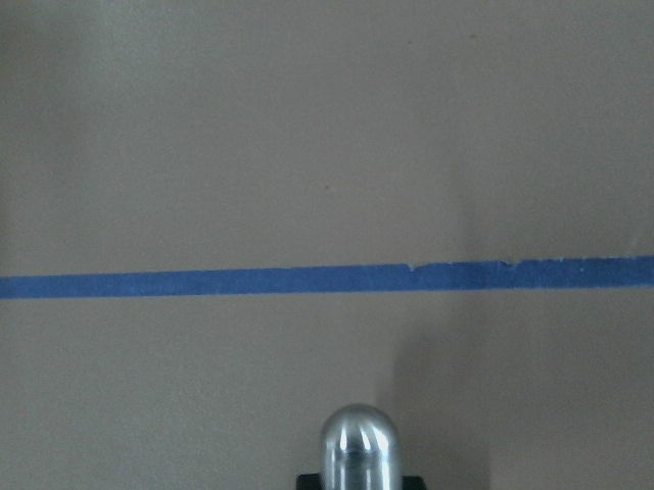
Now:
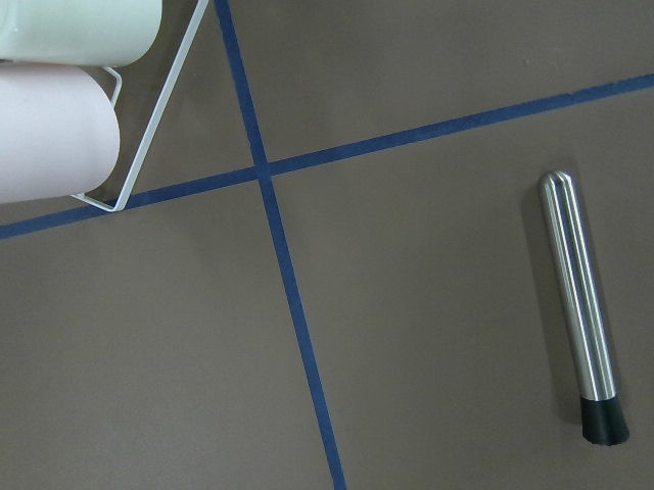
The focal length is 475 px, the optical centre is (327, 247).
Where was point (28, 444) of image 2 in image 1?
out of view
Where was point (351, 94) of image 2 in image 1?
[44, 196]
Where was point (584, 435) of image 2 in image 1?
out of view
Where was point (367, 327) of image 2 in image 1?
out of view
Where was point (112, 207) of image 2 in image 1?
out of view
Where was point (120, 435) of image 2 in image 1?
out of view
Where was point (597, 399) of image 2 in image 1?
out of view
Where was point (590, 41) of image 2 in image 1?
[472, 166]
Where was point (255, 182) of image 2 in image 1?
out of view
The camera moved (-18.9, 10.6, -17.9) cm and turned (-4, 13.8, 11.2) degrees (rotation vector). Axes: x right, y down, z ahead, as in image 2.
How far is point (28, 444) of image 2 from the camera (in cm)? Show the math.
In image 1: out of view, so can't triangulate
Depth ~ 38.0 cm
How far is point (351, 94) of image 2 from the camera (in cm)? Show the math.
In image 1: (44, 196)
Lens distortion: small
Corrected for the turn = (44, 196) rotated by (4, -13.8, -11.2) degrees = (-153, 229)
Shift in x = -153 - 351 = -504 px
Pixels from centre = -153 - 327 = -480 px
Depth = (focal length * move right - pixels from centre * move ahead) / shift = (475 * (-18.9) - (-480) * (-17.9)) / (-504) = (-8977.5 - 8592) / (-504) = -17569.5 / (-504) = 34.9 cm
